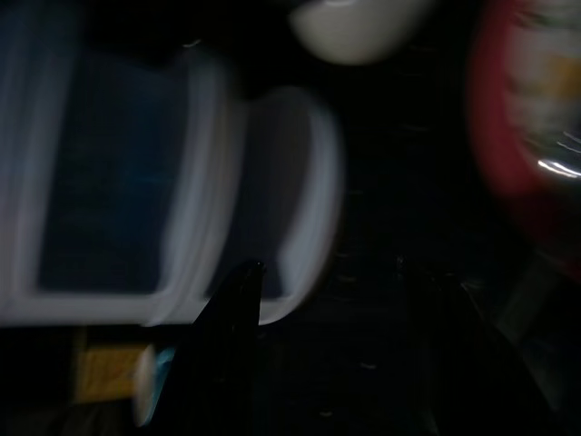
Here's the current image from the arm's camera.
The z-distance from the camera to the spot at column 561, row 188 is 15.5 cm.
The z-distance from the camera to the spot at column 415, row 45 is 22.3 cm.
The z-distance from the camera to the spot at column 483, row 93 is 18.0 cm.
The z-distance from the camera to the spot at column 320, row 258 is 25.7 cm.
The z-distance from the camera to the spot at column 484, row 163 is 17.9 cm.
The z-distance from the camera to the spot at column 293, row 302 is 27.0 cm.
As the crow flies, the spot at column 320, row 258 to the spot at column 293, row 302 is 4.1 cm.
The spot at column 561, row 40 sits 16.0 cm from the camera.
